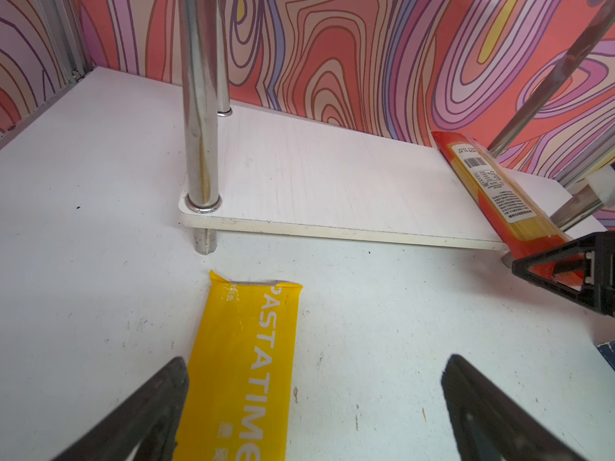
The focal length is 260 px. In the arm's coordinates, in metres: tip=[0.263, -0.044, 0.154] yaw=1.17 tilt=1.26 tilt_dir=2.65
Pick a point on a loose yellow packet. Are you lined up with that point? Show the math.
Loose yellow packet: pixel (245, 359)
Spot straight below the gripper: (259, 433)
Offset right in the image ≈ -0.018 m
Offset up in the image ≈ 0.043 m
Image right, in the arm's axes = (cos(yaw), sin(yaw)) = (cos(1.17), sin(1.17)) = (0.390, 0.921)
Image up, in the arm's axes = (-sin(yaw), cos(yaw)) = (-0.921, 0.390)
Move = offset right * image right + offset up * image up = -0.018 * (0.390, 0.921) + 0.043 * (-0.921, 0.390) = (-0.047, 0.000) m
New position = tip + move = (0.263, -0.044) + (-0.047, 0.000) = (0.216, -0.044) m
Length of the move = sqrt((-0.047)^2 + 0.000^2) = 0.047 m
Lined up (within 0.02 m)? 0.047 >= 0.02, so no
